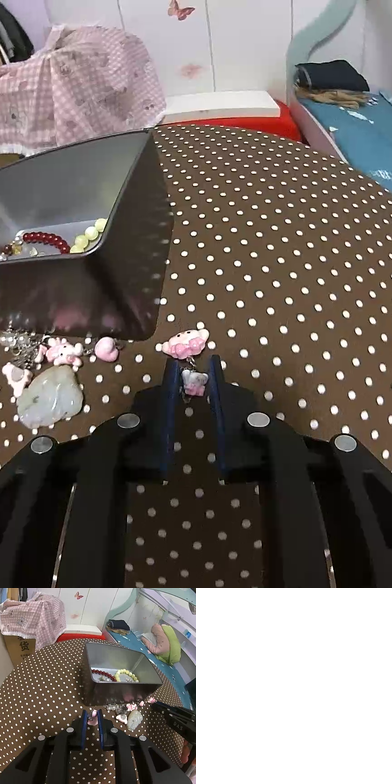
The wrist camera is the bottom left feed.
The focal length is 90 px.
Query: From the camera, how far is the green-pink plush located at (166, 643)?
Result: The green-pink plush located at (166, 643) sits about 97.7 cm away.
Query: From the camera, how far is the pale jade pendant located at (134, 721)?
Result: The pale jade pendant located at (134, 721) sits about 15.7 cm away.
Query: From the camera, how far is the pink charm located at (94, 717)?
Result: The pink charm located at (94, 717) sits about 13.1 cm away.
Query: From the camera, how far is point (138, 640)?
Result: Point (138, 640) sits about 134.9 cm away.
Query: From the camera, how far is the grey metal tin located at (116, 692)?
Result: The grey metal tin located at (116, 692) sits about 13.5 cm away.
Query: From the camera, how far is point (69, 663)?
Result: Point (69, 663) sits about 21.1 cm away.
